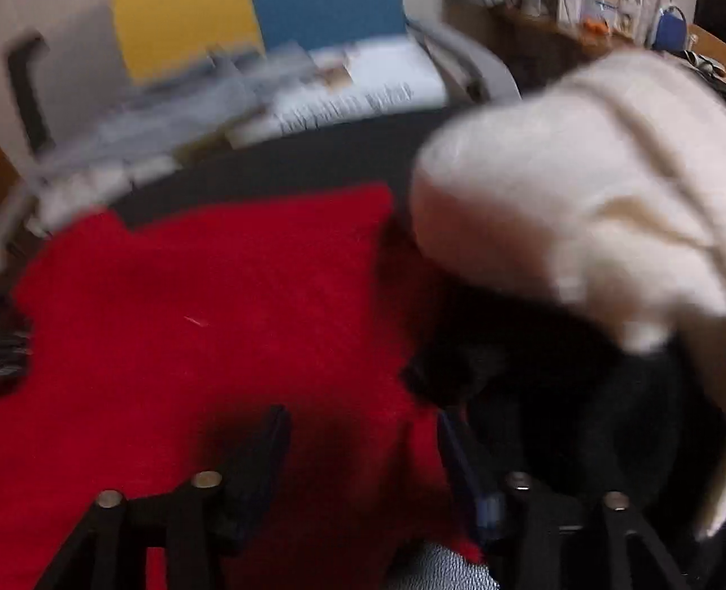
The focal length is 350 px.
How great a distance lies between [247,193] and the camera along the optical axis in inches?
12.35

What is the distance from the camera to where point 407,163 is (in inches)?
12.21

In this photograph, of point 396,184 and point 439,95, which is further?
point 439,95

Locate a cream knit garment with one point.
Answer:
(624, 218)

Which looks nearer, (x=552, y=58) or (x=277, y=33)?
(x=277, y=33)

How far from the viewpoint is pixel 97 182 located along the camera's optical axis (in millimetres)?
595

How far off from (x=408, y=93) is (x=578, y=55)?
61.6 cm

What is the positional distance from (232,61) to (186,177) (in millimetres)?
549

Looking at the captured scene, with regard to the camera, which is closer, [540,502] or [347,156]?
[540,502]

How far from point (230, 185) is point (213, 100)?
0.47 meters

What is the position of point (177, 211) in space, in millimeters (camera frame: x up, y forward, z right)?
(90, 319, -191)

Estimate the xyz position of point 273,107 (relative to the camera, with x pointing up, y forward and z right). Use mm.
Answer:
(375, 606, -175)

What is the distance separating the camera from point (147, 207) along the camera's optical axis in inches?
13.15

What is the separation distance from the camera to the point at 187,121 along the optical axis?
23.43 inches

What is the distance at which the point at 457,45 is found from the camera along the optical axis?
553mm

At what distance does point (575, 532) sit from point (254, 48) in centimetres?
97.2

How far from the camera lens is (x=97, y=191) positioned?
1.927 feet

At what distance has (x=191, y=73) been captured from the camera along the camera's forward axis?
24.51 inches
